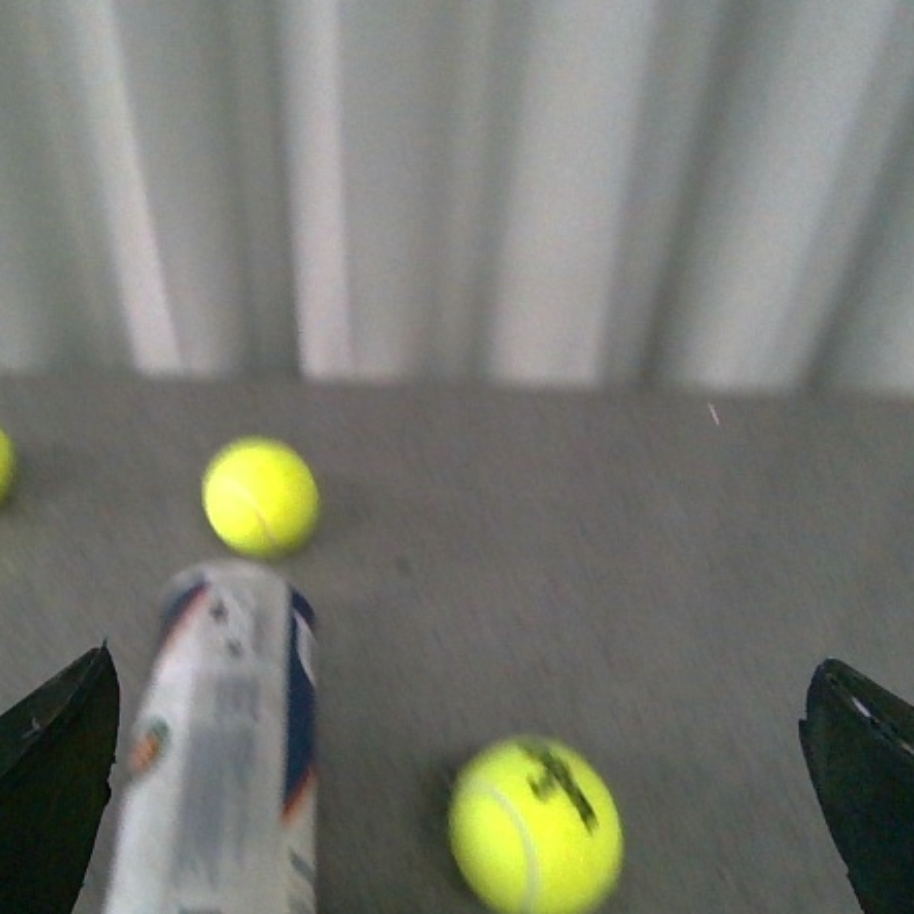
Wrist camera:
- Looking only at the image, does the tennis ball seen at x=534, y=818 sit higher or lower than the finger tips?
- In the image, the tennis ball seen at x=534, y=818 appears lower than the finger tips.
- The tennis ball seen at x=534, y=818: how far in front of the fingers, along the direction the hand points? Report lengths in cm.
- Still 13.3 cm.
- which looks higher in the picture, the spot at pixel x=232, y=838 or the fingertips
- In the picture, the fingertips appear higher than the spot at pixel x=232, y=838.
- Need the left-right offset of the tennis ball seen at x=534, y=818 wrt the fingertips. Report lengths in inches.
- I'd say 2.0 in to the right.
